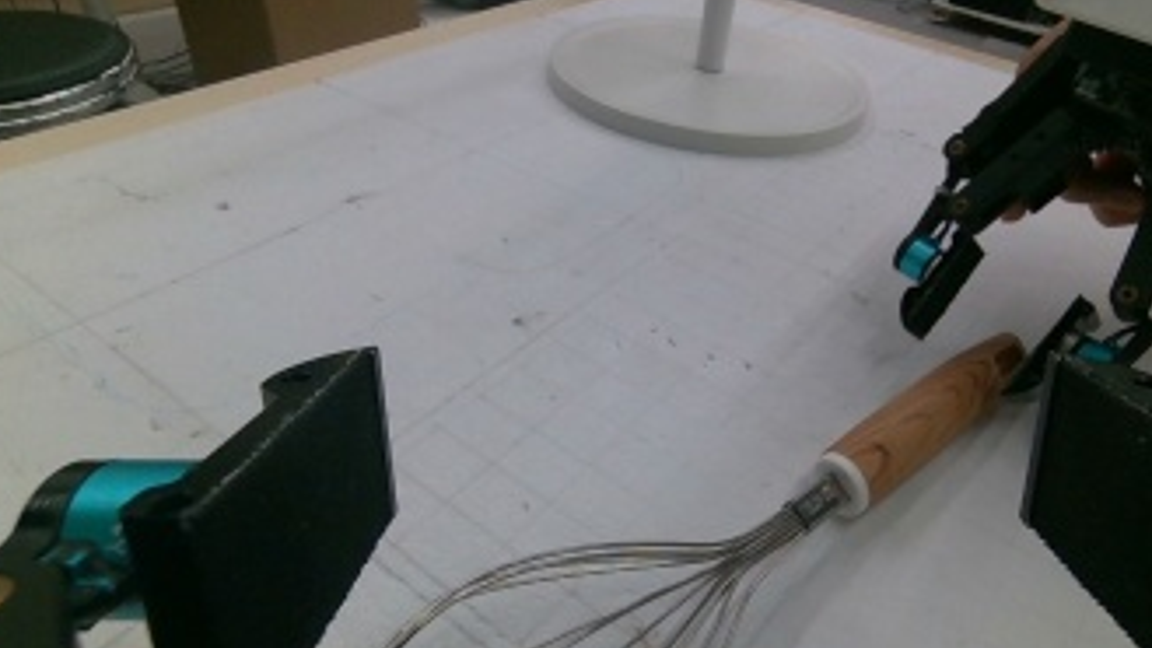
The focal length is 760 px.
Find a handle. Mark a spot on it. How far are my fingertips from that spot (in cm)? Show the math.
Where the fingertips would meet: pixel (698, 400), depth ~ 11.4 cm
Handle: pixel (894, 443), depth ~ 23.3 cm
Forward = object depth - fingertip depth = 23.3 - 11.4 = 11.9 cm
Right of the fingertips ~ 7.0 cm
Down from the fingertips ~ 2.1 cm
Straight-line distance = sqrt(forward**2 + right**2 + down**2) = sqrt(11.9**2 + 7.0**2 + 2.1**2) = 14.0 cm
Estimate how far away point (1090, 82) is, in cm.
24.4
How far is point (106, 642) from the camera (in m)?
0.18
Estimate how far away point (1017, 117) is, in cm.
26.4
